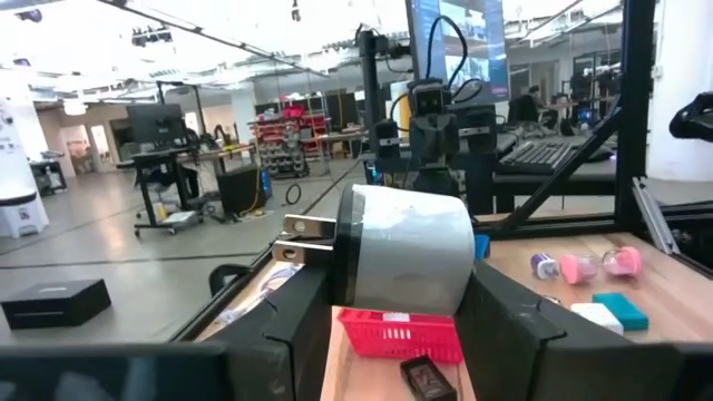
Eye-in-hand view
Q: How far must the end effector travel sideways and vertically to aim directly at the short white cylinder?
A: Right by 0.2 cm / up by 1.4 cm
